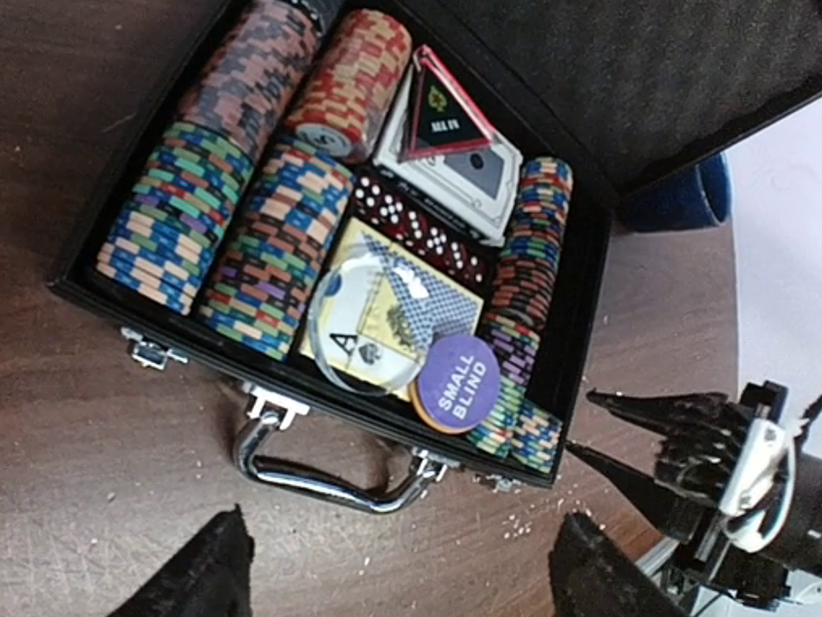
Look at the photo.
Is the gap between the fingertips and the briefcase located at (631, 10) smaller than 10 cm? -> Nope.
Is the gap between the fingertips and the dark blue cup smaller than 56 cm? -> Yep.
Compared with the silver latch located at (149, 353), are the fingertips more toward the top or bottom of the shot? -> Bottom.
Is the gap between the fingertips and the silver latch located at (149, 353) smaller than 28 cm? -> Yep.
